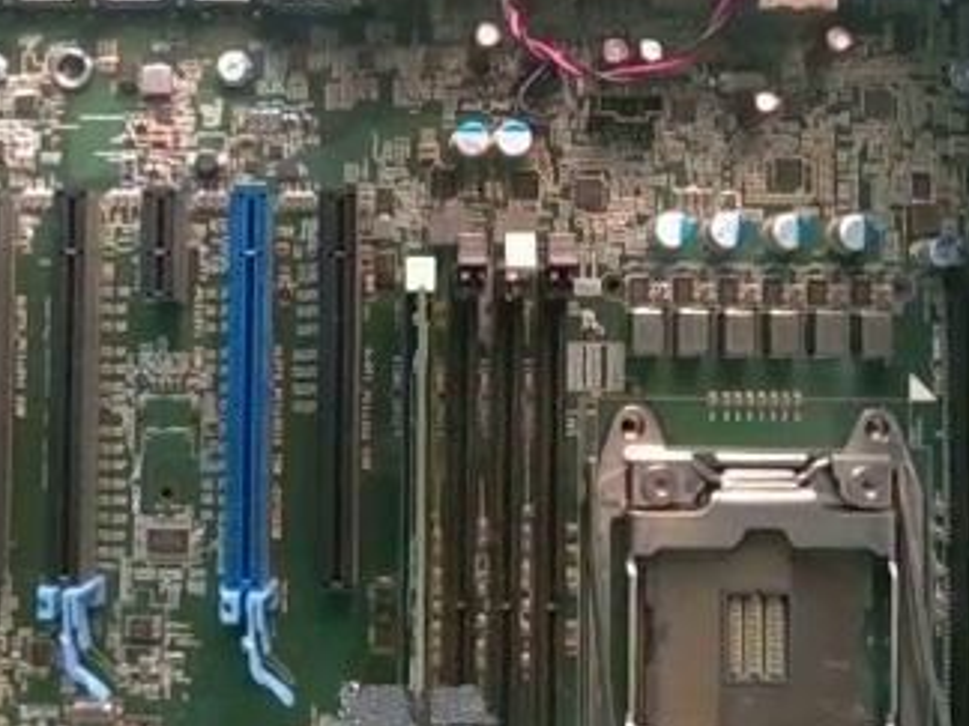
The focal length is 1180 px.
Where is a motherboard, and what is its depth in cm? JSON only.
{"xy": [318, 360], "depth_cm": 26.9}
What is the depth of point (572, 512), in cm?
27.0
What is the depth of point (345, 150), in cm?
27.8
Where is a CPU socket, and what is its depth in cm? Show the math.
Position in the image: (764, 575)
Edge pixels: (599, 634), (931, 634)
Apparent size = 931 − 599 = 332 px
True size ≈ 7.5 cm
Depth = focal length × true size ÷ apparent size = 1180 × 7.5 ÷ 332 = 26.7 cm
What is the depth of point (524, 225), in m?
0.274
